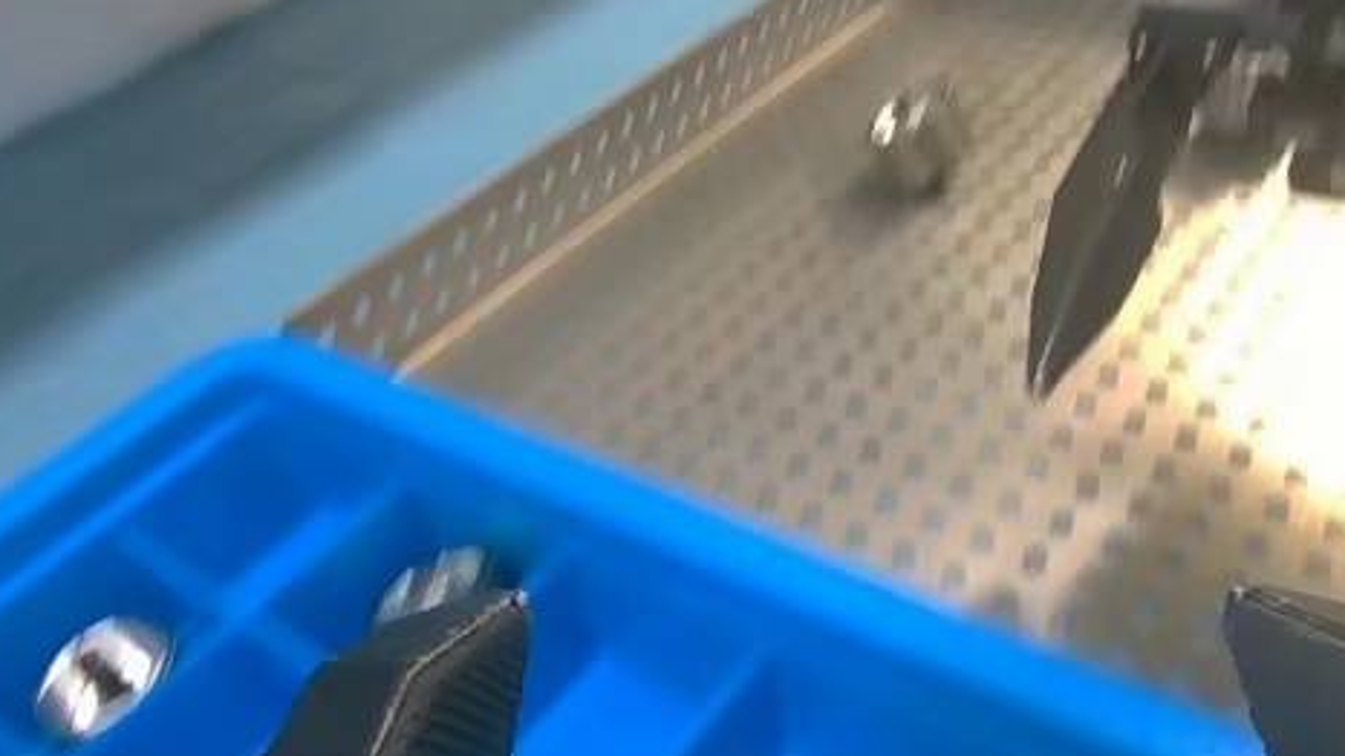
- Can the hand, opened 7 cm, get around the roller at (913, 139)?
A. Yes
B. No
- A.
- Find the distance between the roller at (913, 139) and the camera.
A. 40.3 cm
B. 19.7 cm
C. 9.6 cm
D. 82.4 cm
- A.
